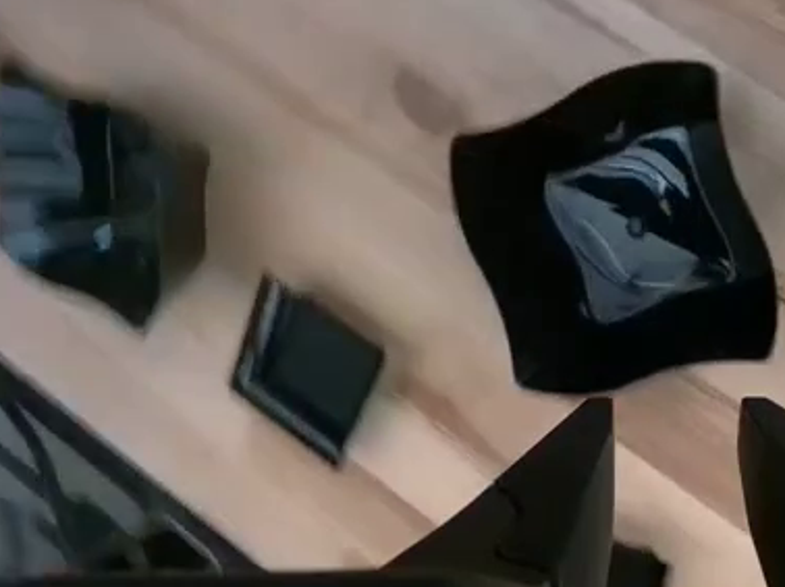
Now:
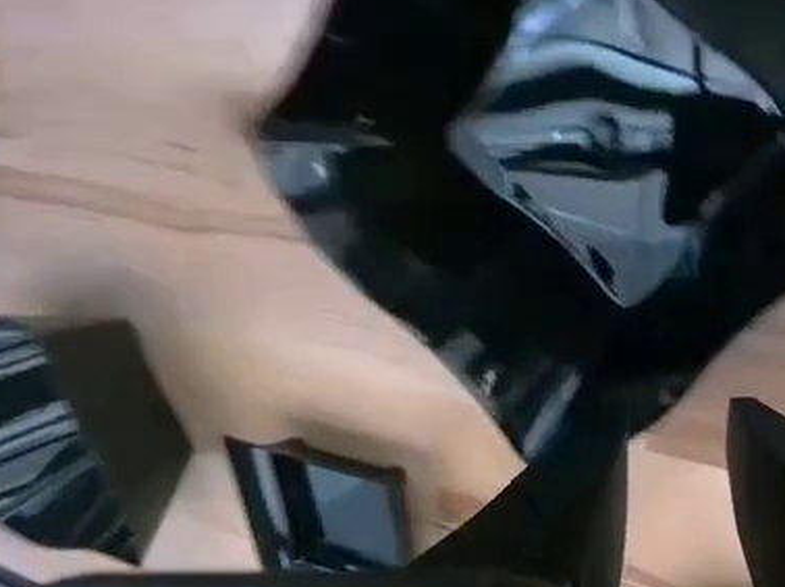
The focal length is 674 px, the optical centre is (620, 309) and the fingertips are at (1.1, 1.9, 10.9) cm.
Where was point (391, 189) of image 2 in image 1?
[498, 198]
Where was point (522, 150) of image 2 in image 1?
[580, 210]
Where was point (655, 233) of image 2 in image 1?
[632, 289]
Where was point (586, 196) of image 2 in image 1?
[603, 250]
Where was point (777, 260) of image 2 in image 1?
[697, 339]
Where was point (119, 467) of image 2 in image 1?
[166, 253]
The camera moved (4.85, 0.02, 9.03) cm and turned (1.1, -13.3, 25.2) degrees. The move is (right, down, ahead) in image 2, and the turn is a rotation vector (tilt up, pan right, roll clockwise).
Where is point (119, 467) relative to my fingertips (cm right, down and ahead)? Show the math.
Same point in image 1: (166, 253)
Lens distortion: small
Corrected for the turn = (166, 253) rotated by (-1.1, 13.3, -25.2) degrees = (381, 416)
Parallax in x = 381 - 119 = 262 px
Pixels from centre = 381 - 620 = -239 px
Depth = (focal length * move right - pixels from centre * move ahead) / parallax = (674 * 4.85 - (-239) * 9.03) / 262 = (3268.9 - (-2158.17)) / 262 = 5427.07 / 262 = 20.7 cm
Right of the camera: about -15.6 cm
Down from the camera: about 4.9 cm
Offset = (right, down, depth) - fingertips = (-15.6, 4.9, 20.7) - (1.1, 1.9, 10.9) = (-16.7, 3.0, 9.8) cm
If I closed now, would that point be between the fingertips? no
